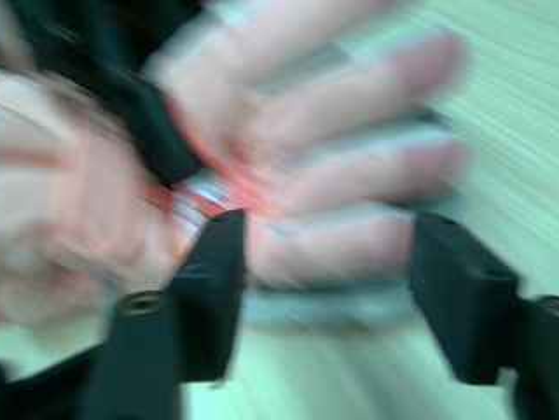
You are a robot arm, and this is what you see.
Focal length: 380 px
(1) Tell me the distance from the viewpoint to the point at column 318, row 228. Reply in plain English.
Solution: Around 13.2 cm.
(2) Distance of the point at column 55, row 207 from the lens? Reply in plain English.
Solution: Depth: 14.8 cm.
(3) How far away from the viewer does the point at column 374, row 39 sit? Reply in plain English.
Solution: The depth is 25.5 cm.
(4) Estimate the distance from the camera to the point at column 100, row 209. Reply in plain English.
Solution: Roughly 15.2 cm from the viewpoint.
